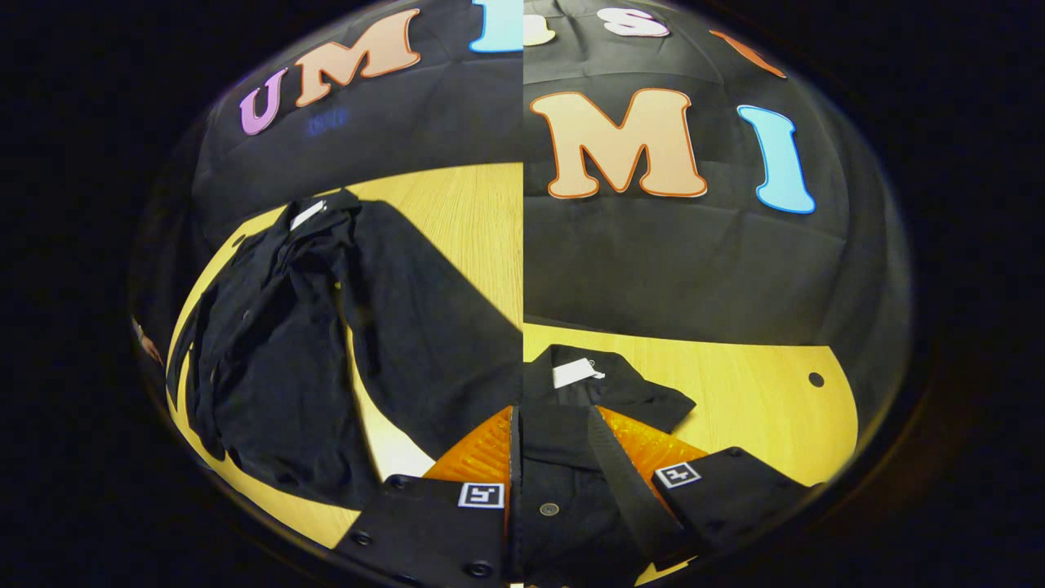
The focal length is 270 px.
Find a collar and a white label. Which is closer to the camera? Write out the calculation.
Collar: at (629, 396), depth ≈ 38.5 cm
White label: at (574, 372), depth ≈ 46.6 cm
Compare the depths: 38.5 < 46.6
Closer: collar
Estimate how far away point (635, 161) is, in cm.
42.4
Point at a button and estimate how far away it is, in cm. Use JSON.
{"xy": [549, 509], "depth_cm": 22.6}
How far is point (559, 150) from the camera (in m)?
0.469
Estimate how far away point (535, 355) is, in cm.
55.0
